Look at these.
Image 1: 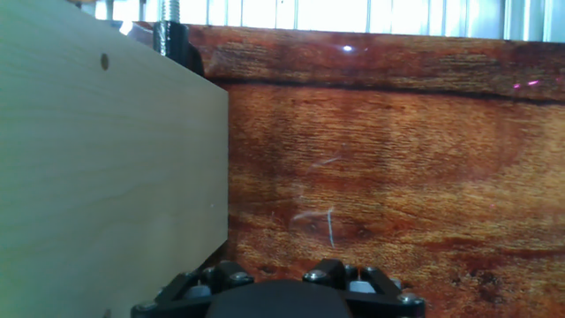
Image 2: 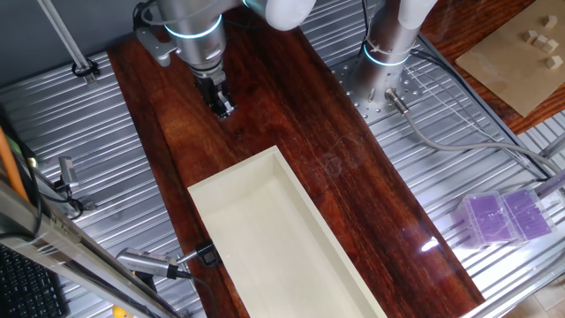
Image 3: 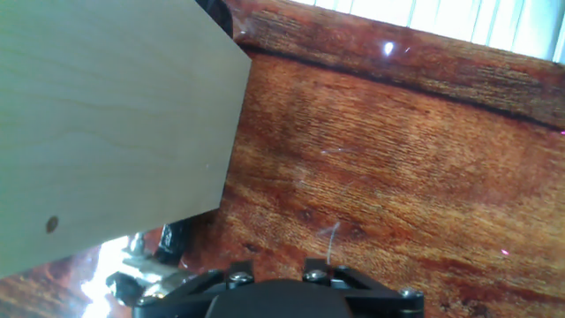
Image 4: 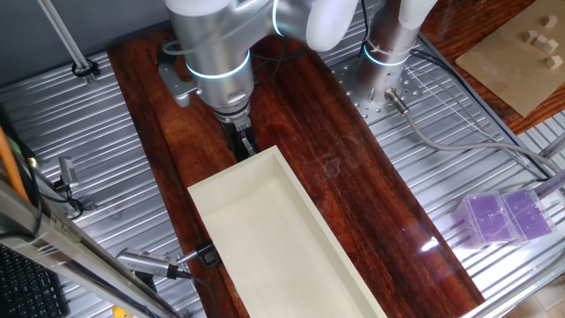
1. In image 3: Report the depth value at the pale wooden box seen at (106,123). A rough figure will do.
Looking through the camera, the pale wooden box seen at (106,123) is about 22 cm away.
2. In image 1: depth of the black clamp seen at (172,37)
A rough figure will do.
From where the picture was taken, the black clamp seen at (172,37) is about 33 cm away.
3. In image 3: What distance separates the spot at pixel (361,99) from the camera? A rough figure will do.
In camera coordinates, the spot at pixel (361,99) has a depth of 42 cm.
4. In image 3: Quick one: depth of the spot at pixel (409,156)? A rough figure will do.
The scene depth at the spot at pixel (409,156) is 41 cm.
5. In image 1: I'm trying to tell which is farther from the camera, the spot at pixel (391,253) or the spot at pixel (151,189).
When the spot at pixel (391,253) and the spot at pixel (151,189) are compared by camera distance, the farther is the spot at pixel (391,253).
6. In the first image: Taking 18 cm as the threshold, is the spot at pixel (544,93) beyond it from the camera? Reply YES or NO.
YES
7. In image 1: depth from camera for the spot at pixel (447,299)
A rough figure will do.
The spot at pixel (447,299) lies at roughly 43 cm from the camera.
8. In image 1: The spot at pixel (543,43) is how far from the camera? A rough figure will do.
The distance between the lens and the spot at pixel (543,43) is 42 cm.
